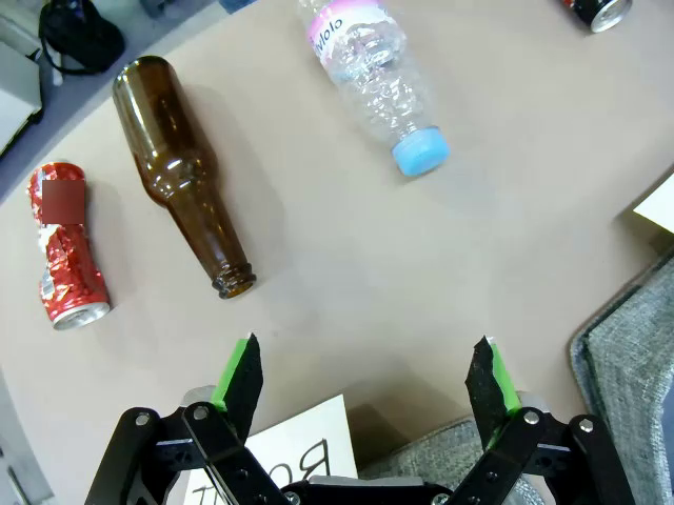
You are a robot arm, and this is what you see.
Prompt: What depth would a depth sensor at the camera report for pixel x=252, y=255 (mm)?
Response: 256 mm

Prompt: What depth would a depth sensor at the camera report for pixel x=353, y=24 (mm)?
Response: 208 mm

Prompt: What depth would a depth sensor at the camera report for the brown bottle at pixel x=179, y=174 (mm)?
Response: 222 mm

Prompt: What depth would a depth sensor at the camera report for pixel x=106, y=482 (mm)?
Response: 65 mm

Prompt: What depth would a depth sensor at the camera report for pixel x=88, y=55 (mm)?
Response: 1295 mm

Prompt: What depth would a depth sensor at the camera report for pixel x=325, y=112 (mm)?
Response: 257 mm

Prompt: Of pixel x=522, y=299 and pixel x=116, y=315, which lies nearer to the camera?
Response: Pixel x=522, y=299

